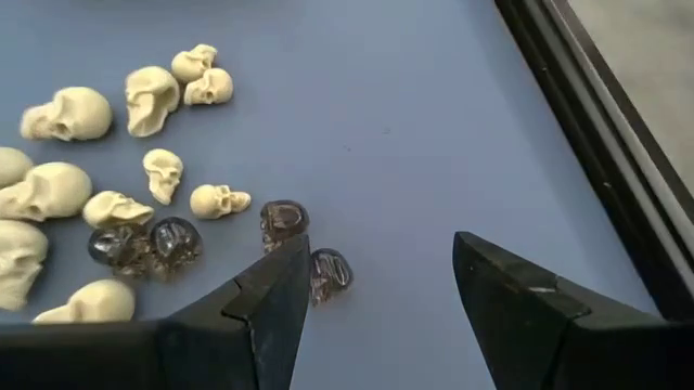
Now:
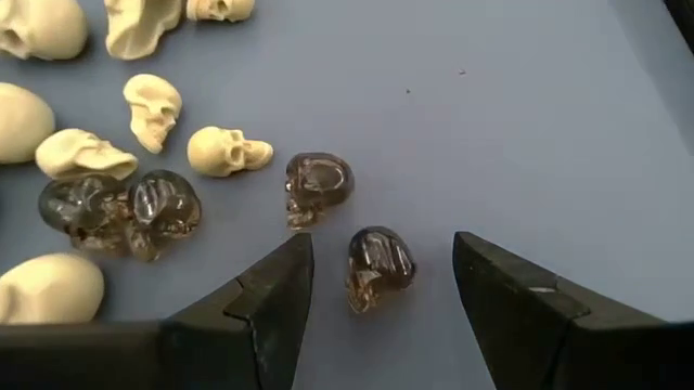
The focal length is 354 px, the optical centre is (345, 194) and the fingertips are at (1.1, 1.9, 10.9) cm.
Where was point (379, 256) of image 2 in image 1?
[326, 268]
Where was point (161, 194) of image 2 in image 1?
[174, 234]
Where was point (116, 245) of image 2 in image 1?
[142, 272]
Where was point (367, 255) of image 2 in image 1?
[318, 268]
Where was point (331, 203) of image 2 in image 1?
[293, 234]
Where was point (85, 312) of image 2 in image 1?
[123, 319]
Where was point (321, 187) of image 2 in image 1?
[285, 225]
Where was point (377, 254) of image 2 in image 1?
[325, 266]
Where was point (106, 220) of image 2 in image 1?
[136, 254]
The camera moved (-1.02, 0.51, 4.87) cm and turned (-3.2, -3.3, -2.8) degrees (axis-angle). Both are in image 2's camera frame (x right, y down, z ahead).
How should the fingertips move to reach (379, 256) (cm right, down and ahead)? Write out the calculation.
Same point in image 1: (326, 268)
Lens distortion: small
With the camera's turn undone = (326, 268) rotated by (3.2, 3.3, 2.8) degrees = (343, 247)
Shift in x = 343 − 379 = -36 px
Pixels from centre = 343 − 345 = -2 px
Depth = (focal length × move right − pixels from centre × move ahead) / shift = (354 × (-1.02) − (-2) × 4.87) / (-36) = (-361.08 − (-9.74)) / (-36) = -351.34 / (-36) = 9.8 cm
Right of the camera = (x − centre x) × depth / focal length = (379 − 345) × 9.8 / 354 = 0.9 cm
Down from the camera = (y − centre y) × depth / focal length = (256 − 194) × 9.8 / 354 = 1.7 cm
Offset = (right, down, depth) − fingertips = (0.9, 1.7, 9.8) − (1.1, 1.9, 10.9) = (-0.2, -0.2, -1.1) cm
Is that point where the fingertips would close? yes
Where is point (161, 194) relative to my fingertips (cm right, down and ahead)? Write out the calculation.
Same point in image 1: (174, 234)
Lens distortion: small
With the camera's turn undone = (174, 234) rotated by (3.2, 3.3, 2.8) degrees = (198, 206)
Shift in x = 198 − 161 = 37 px
Pixels from centre = 198 − 345 = -147 px
Depth = (focal length × move right − pixels from centre × move ahead) / shift = (354 × (-1.02) − (-147) × 4.87) / 37 = (-361.08 − (-715.89)) / 37 = 354.81 / 37 = 9.6 cm
Right of the camera = (x − centre x) × depth / focal length = (161 − 345) × 9.6 / 354 = -5.0 cm
Down from the camera = (y − centre y) × depth / focal length = (194 − 194) × 9.6 / 354 = 0.0 cm
Offset = (right, down, depth) − fingertips = (-5.0, 0.0, 9.6) − (1.1, 1.9, 10.9) = (-6.1, -1.9, -1.3) cm
Is that point where the fingertips would close? no
